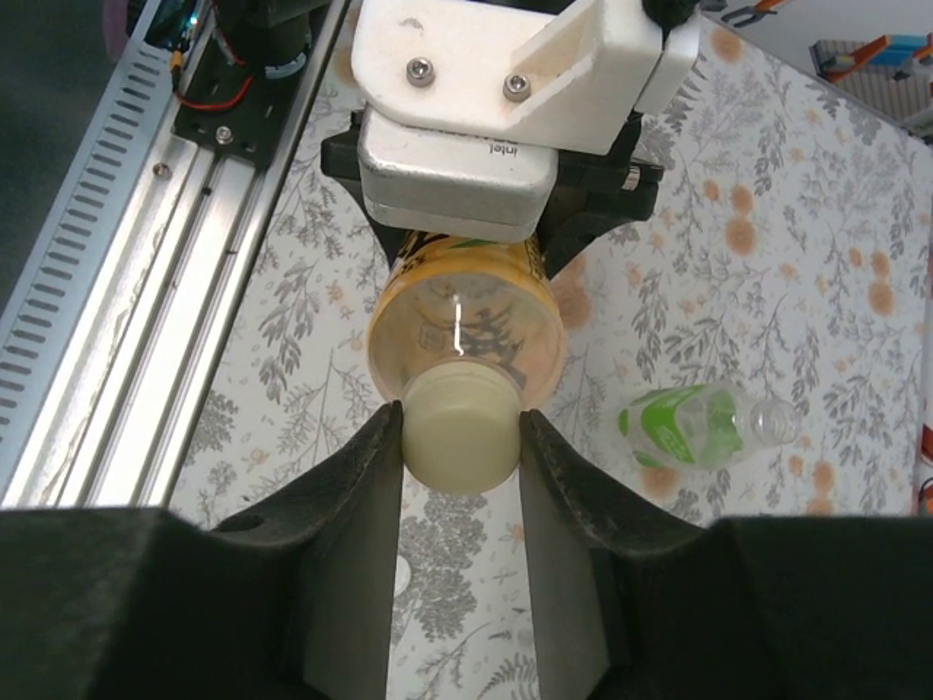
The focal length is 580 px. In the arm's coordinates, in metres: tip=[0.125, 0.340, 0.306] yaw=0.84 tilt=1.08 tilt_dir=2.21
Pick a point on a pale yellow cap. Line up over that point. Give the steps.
Pale yellow cap: pixel (462, 426)
Spot straight below the gripper: (462, 421)
Offset right in the picture: about -0.004 m
Offset up in the picture: about -0.002 m
Picture right, in the arm's axes = (cos(yaw), sin(yaw)) = (cos(0.84), sin(0.84)) = (0.667, 0.745)
Picture up, in the arm's axes = (-sin(yaw), cos(yaw)) = (-0.745, 0.667)
Move = offset right * picture right + offset up * picture up = -0.004 * (0.667, 0.745) + (-0.002) * (-0.745, 0.667) = (-0.001, -0.004) m
Target = tip + move = (0.125, 0.340) + (-0.001, -0.004) = (0.124, 0.336) m
Length of the move = sqrt((-0.001)^2 + (-0.004)^2) = 0.004 m
Lined up before the move (within 0.02 m)? 0.004 < 0.02, so yes
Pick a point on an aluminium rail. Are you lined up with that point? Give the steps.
Aluminium rail: pixel (147, 263)
Spot straight below the gripper: (462, 421)
Offset right in the picture: about -0.131 m
Offset up in the picture: about 0.122 m
Picture right, in the arm's axes = (cos(yaw), sin(yaw)) = (cos(0.84), sin(0.84)) = (0.667, 0.745)
Picture up, in the arm's axes = (-sin(yaw), cos(yaw)) = (-0.745, 0.667)
Move = offset right * picture right + offset up * picture up = -0.131 * (0.667, 0.745) + 0.122 * (-0.745, 0.667) = (-0.178, -0.016) m
Target = tip + move = (0.125, 0.340) + (-0.178, -0.016) = (-0.053, 0.324) m
Length of the move = sqrt((-0.178)^2 + (-0.016)^2) = 0.179 m
Lined up (within 0.02 m)? 0.179 >= 0.02, so no
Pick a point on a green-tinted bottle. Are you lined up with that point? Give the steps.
Green-tinted bottle: pixel (700, 426)
Spot straight below the gripper: (462, 421)
Offset right in the picture: about 0.238 m
Offset up in the picture: about 0.010 m
Picture right, in the arm's axes = (cos(yaw), sin(yaw)) = (cos(0.84), sin(0.84)) = (0.667, 0.745)
Picture up, in the arm's axes = (-sin(yaw), cos(yaw)) = (-0.745, 0.667)
Move = offset right * picture right + offset up * picture up = 0.238 * (0.667, 0.745) + 0.010 * (-0.745, 0.667) = (0.151, 0.184) m
Target = tip + move = (0.125, 0.340) + (0.151, 0.184) = (0.276, 0.524) m
Length of the move = sqrt(0.151^2 + 0.184^2) = 0.238 m
Lined up (within 0.02 m)? 0.238 >= 0.02, so no
